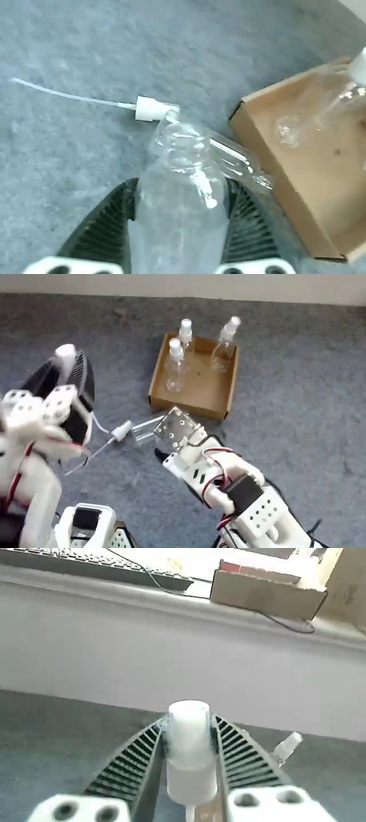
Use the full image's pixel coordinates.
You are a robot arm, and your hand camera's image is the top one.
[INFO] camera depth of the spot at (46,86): 25.2 cm
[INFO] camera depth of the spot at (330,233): 23.8 cm
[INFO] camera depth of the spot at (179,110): 26.4 cm
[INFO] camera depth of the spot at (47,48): 27.0 cm
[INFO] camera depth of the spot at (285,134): 27.3 cm
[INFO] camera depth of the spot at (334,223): 24.3 cm
